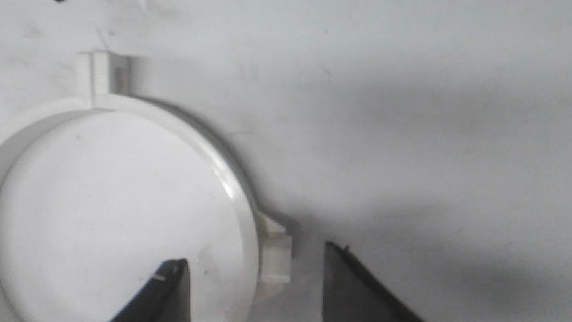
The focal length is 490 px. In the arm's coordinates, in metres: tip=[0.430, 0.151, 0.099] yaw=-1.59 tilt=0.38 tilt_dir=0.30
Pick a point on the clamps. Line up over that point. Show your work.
Clamps: at (110, 239)
Going straight down, the gripper lands at: (282, 245)
Gap right in the image ≈ -0.071 m
Gap up in the image ≈ 0.001 m
Image right, in the arm's axes = (cos(yaw), sin(yaw)) = (cos(-1.59), sin(-1.59)) = (-0.019, -1.000)
Image up, in the arm's axes = (-sin(yaw), cos(yaw)) = (1.000, -0.019)
Move = gap right × image right + gap up × image up = -0.071 × (-0.019, -1.000) + 0.001 × (1.000, -0.019) = (0.002, 0.071) m
New position = tip + move = (0.430, 0.151) + (0.002, 0.071) = (0.432, 0.222) m
Length of the move = √(0.002² + 0.071²) = 0.071 m
Lined up to begin with (within 0.02 m)? 0.071 ≥ 0.02, so no
